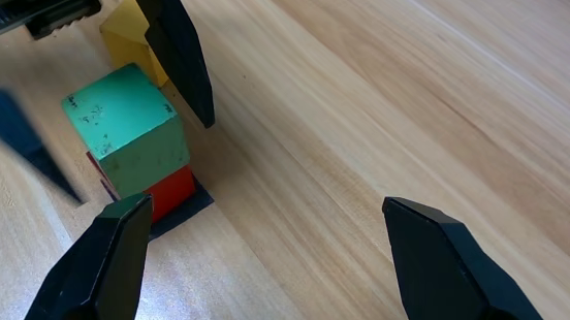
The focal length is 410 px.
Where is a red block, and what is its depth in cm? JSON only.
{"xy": [169, 193], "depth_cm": 23.1}
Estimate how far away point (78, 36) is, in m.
0.323
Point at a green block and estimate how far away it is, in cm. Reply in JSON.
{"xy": [127, 128], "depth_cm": 18.4}
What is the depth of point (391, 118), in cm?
27.1
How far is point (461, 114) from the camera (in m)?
0.270
